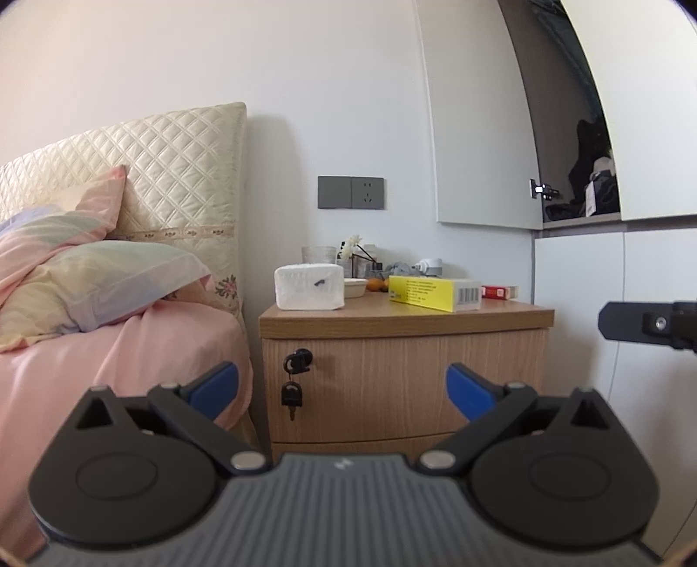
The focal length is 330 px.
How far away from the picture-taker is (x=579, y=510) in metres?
0.036

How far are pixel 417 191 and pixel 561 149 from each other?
55.6cm

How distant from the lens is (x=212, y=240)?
66.0cm

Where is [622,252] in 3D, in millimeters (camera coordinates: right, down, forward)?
(605, -83, 511)

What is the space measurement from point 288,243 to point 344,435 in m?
0.543

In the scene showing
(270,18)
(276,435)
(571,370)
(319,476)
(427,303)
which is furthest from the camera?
(270,18)

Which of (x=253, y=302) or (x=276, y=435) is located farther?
(x=253, y=302)

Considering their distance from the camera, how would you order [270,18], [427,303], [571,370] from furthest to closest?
1. [270,18]
2. [571,370]
3. [427,303]

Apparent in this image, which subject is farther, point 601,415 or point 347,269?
point 347,269

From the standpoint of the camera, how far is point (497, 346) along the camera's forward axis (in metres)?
0.402

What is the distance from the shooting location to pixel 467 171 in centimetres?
81.3

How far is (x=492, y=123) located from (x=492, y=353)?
0.748 meters

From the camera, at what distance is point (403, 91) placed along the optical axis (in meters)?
0.800

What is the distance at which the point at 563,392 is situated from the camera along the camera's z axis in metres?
0.707

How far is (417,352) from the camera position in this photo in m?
0.390

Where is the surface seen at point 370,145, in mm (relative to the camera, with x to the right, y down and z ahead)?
(65, -390, 809)

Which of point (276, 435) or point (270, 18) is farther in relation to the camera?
point (270, 18)

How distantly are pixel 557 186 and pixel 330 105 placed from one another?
2.422 feet

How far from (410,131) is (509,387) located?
0.874 meters

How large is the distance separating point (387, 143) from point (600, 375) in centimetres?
81.3

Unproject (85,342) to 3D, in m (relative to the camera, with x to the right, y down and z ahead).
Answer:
(-0.281, 0.056, 0.259)

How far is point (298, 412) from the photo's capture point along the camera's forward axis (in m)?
0.380

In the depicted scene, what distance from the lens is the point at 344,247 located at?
0.744m
